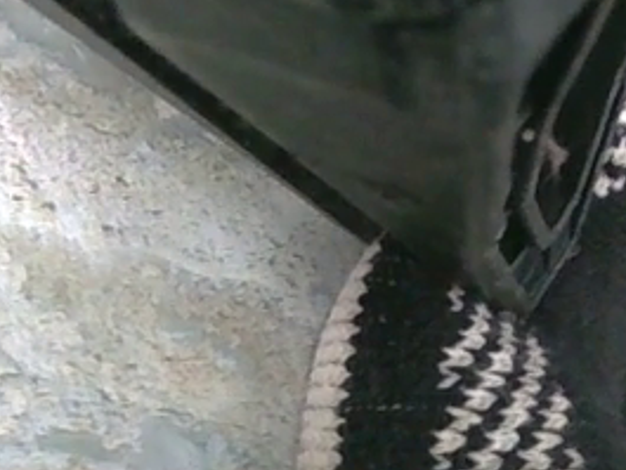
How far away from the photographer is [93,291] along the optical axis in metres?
0.11

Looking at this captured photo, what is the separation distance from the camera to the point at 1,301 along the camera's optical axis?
10.8 centimetres

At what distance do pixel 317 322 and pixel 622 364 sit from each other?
0.133 ft

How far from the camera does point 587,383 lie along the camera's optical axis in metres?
0.11

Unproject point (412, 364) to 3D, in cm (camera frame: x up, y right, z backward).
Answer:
(-1.4, 1.1, -10.2)

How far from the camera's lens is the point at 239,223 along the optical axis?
4.76 inches

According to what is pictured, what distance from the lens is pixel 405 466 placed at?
3.87 inches

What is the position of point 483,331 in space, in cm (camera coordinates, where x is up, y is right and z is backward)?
(-1.1, 1.9, -10.4)

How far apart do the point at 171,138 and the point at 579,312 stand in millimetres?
56

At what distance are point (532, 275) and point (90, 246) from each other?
52 mm

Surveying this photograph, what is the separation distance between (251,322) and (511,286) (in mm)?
37

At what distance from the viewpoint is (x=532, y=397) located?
10.3 centimetres

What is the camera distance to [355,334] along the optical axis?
105 millimetres

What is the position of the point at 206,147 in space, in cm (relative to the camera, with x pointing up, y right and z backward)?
(1.1, -1.3, -12.3)

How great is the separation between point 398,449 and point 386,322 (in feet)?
0.05

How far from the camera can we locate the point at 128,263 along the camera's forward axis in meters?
0.12

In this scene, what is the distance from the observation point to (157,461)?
0.355ft
